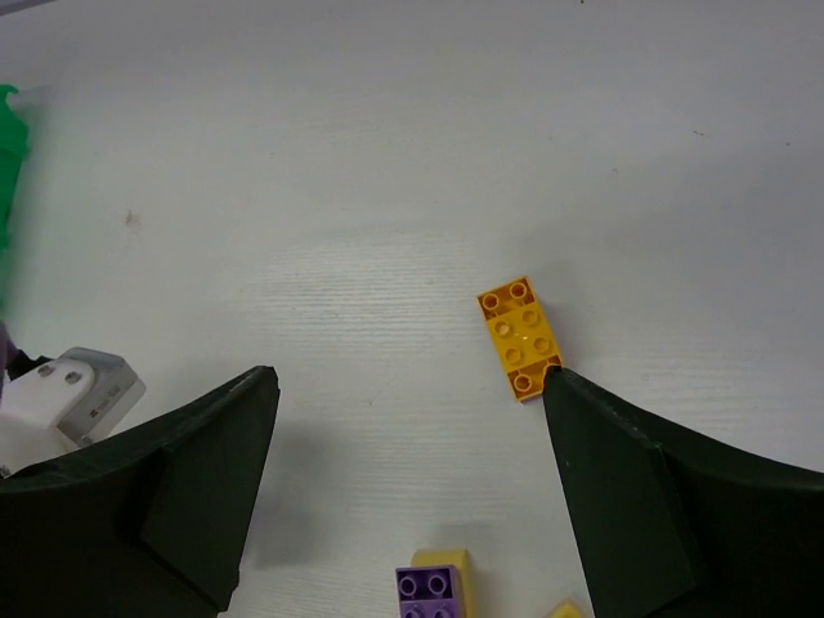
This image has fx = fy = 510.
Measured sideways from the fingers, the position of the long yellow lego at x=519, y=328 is 2.4 inches to the right.
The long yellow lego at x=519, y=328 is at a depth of 10.8 inches.
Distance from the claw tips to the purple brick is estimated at 6.9 inches.
